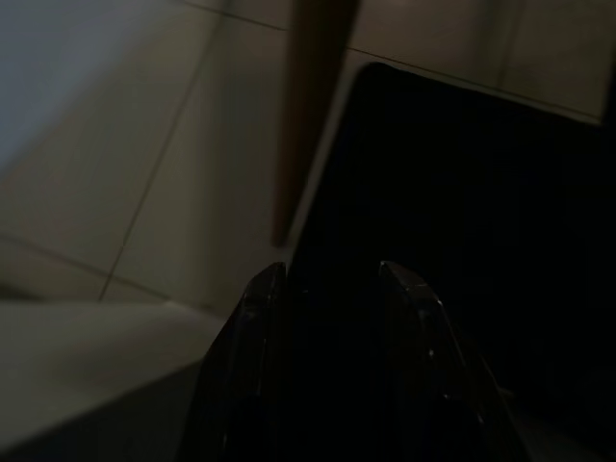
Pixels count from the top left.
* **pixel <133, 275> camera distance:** 75.7 centimeters
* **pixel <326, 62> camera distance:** 31.5 centimeters
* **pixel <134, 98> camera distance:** 83.1 centimeters
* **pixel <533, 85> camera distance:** 79.8 centimeters
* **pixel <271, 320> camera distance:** 8.0 centimeters
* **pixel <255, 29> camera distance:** 85.5 centimeters
